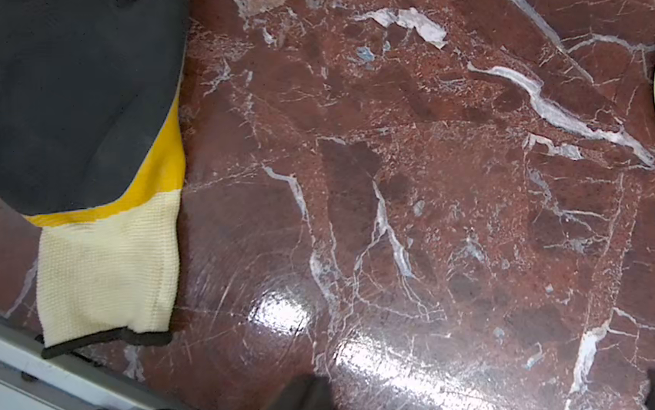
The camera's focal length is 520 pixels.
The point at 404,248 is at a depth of 310 millimetres.
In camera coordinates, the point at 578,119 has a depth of 281 millimetres.
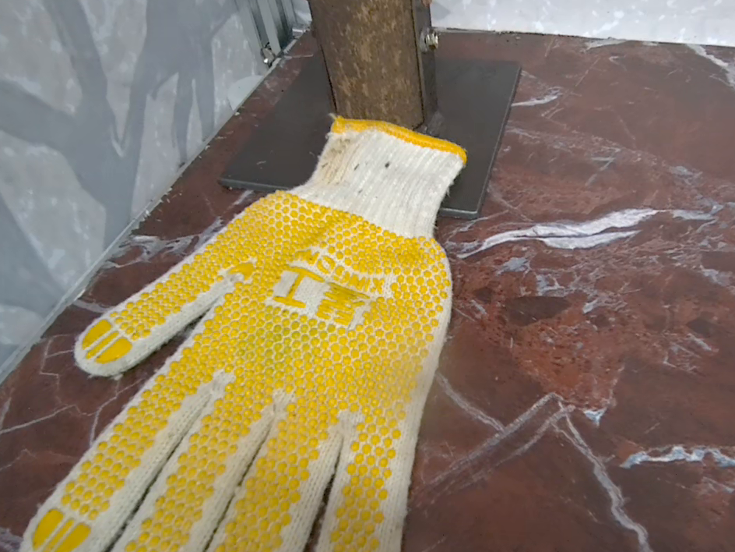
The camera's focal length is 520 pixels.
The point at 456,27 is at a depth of 420 millimetres.
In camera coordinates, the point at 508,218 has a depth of 253 millimetres.
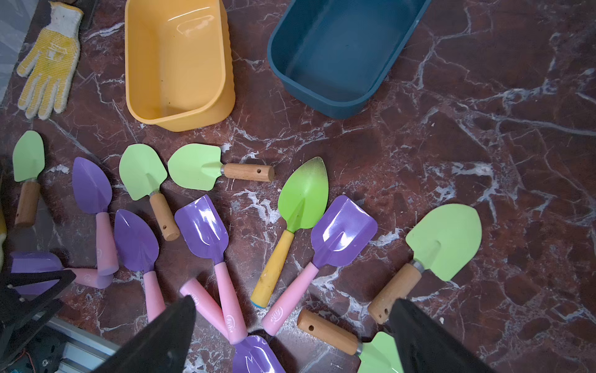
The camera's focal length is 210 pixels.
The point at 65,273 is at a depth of 298 millimetres.
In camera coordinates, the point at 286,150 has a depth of 341 millimetres.
